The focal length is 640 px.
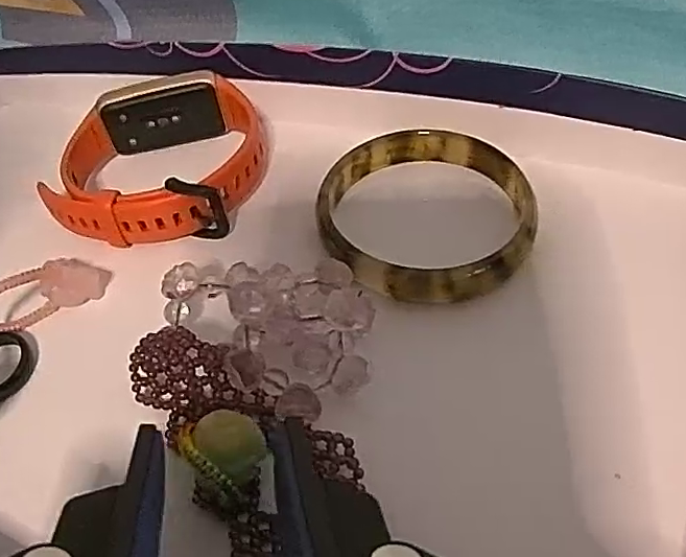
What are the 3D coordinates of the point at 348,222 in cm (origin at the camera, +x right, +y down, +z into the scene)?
(0.2, -1.6, 18.2)

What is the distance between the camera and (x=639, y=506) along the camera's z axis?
0.400ft

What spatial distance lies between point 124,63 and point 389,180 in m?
0.113

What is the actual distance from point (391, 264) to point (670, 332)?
0.076 m

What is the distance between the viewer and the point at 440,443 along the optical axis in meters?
0.137

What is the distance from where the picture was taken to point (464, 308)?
0.524ft

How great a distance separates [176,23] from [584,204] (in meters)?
0.222

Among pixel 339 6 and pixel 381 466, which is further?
pixel 339 6

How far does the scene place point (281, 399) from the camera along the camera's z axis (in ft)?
0.450

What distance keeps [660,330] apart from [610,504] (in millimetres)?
49

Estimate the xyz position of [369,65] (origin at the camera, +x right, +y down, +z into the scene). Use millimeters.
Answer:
(10, -66, 194)

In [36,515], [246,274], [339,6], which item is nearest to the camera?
[36,515]

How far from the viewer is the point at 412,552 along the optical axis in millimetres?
83

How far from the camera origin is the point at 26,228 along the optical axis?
19.6 centimetres

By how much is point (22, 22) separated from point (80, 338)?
267 millimetres

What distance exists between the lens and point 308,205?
18.8cm

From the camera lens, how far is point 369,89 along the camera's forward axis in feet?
0.653

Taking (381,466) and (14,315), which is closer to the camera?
(381,466)

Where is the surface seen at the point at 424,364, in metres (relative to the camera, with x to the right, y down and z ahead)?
(0.020, 0.020, 0.150)

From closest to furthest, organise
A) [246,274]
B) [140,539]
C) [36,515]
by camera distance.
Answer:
[140,539] < [36,515] < [246,274]

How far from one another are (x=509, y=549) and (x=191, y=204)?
0.121m

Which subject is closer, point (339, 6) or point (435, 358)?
point (435, 358)

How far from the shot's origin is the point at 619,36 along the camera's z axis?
228 millimetres
